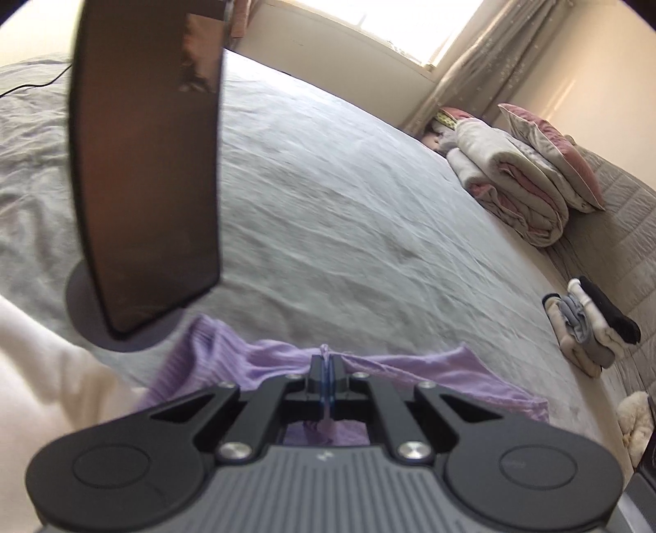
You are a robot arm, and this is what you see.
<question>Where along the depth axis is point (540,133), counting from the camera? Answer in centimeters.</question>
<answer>95.4 centimeters.</answer>
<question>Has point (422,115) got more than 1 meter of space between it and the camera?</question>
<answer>Yes.</answer>
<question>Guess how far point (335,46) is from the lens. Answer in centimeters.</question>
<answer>179.5 centimeters.</answer>
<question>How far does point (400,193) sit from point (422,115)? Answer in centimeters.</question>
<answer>194.4 centimeters.</answer>
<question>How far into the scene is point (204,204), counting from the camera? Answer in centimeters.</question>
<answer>13.9 centimeters.</answer>
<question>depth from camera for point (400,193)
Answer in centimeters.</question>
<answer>56.3 centimeters.</answer>
